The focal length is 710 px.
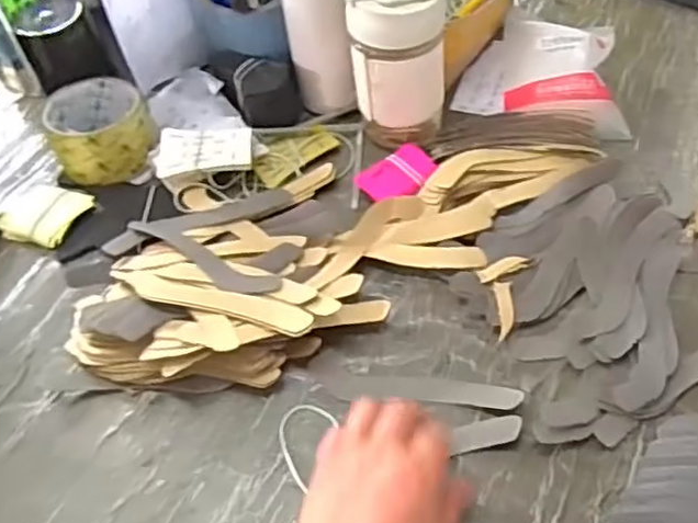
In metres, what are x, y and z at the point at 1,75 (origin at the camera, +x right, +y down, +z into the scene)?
(-0.352, -0.193, 0.743)

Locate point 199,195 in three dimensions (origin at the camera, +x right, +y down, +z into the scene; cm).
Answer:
(-12.9, -5.9, 63.0)

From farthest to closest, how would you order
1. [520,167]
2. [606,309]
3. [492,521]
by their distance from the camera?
[520,167] → [606,309] → [492,521]

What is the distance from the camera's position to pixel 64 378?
54.8 cm

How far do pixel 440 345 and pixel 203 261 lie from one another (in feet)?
0.65

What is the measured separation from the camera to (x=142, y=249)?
595 millimetres

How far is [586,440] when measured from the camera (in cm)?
47.0

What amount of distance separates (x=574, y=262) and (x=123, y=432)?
0.36 m

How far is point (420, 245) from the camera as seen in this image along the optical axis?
574 mm

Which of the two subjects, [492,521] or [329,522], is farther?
[492,521]

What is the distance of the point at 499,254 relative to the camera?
56.3 centimetres

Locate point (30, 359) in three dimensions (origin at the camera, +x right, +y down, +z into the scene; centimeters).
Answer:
(-24.0, 7.2, 56.7)

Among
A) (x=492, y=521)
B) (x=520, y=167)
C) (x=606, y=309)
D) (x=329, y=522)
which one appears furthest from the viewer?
(x=520, y=167)

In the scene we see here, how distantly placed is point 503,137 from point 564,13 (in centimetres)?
24.4

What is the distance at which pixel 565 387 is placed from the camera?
49.5 centimetres

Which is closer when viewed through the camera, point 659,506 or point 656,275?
point 659,506

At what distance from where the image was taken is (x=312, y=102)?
691 millimetres

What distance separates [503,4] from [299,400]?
0.45m

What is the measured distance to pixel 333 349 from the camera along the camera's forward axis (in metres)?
0.54

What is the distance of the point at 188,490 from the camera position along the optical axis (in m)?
0.49

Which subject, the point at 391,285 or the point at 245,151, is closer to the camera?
the point at 391,285

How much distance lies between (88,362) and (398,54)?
345 millimetres

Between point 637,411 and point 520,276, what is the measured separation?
131mm
